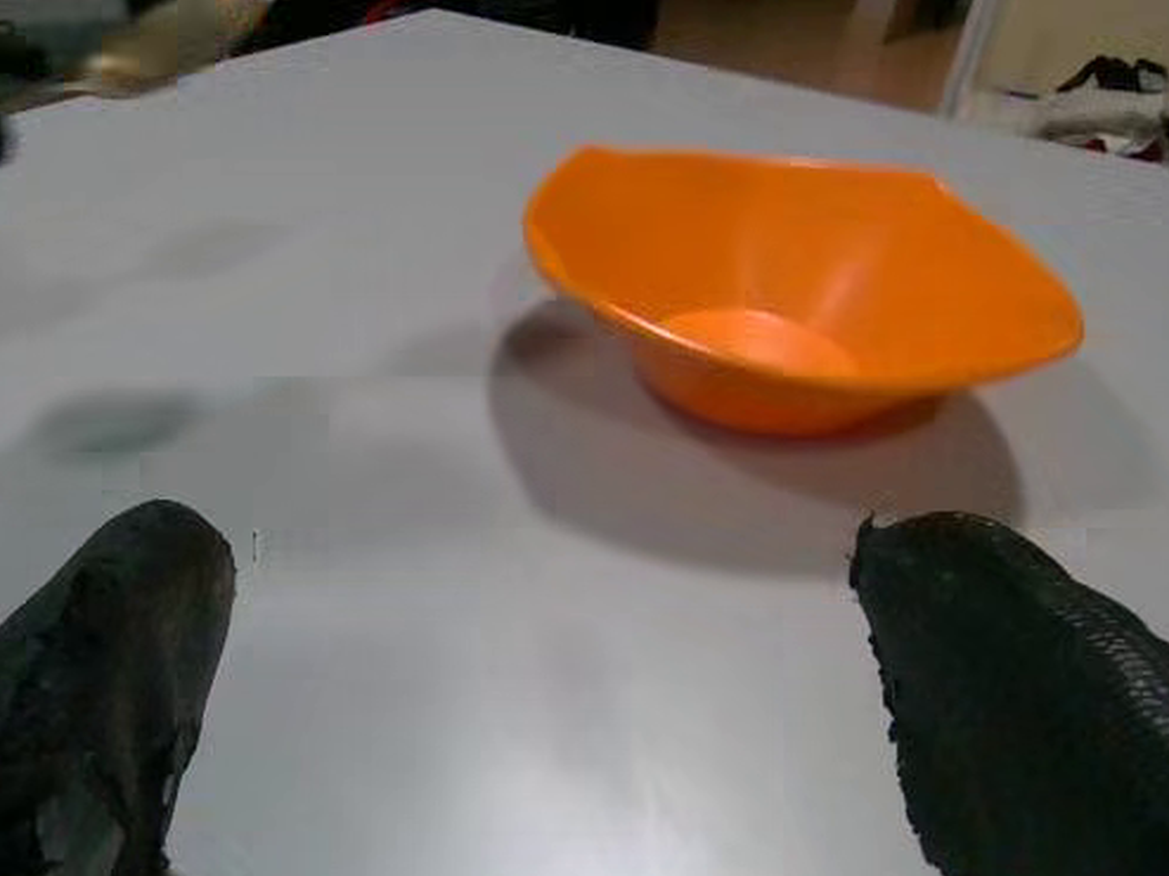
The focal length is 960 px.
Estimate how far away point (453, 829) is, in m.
0.211
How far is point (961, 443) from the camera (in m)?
0.327
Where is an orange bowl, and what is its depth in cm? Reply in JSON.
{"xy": [803, 275], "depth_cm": 37.8}
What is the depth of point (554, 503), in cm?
30.0
